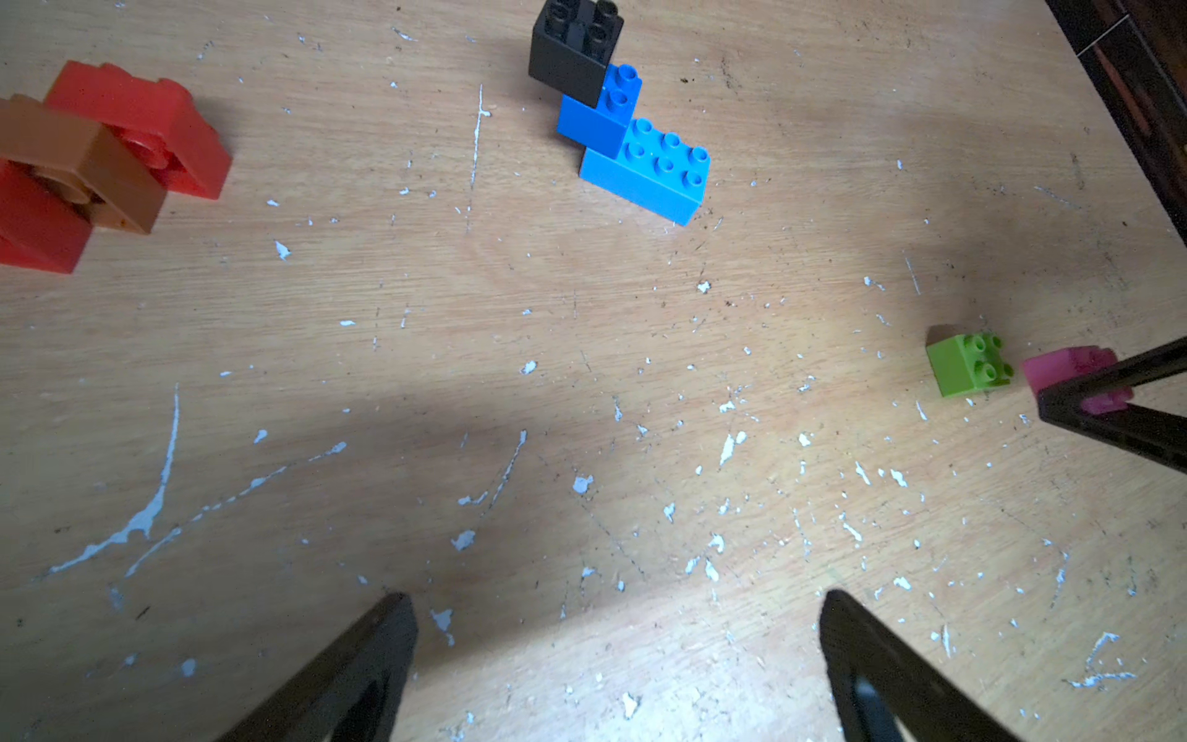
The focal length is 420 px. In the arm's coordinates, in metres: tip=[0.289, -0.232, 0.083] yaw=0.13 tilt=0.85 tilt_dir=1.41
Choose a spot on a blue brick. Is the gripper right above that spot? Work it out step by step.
Blue brick: at (657, 174)
Where the gripper would land: (547, 578)
Offset right in the picture ≈ 0.043 m
Offset up in the picture ≈ 0.175 m
Picture right, in the arm's axes = (cos(yaw), sin(yaw)) = (cos(0.13), sin(0.13)) = (0.992, 0.130)
Picture up, in the arm's axes = (-sin(yaw), cos(yaw)) = (-0.130, 0.992)
Move = offset right × picture right + offset up × picture up = 0.043 × (0.992, 0.130) + 0.175 × (-0.130, 0.992) = (0.020, 0.179) m
New position = tip + move = (0.289, -0.232) + (0.020, 0.179) = (0.309, -0.053) m
Length of the move = √(0.020² + 0.179²) = 0.180 m
Lined up (within 0.02 m)? 0.180 ≥ 0.02, so no
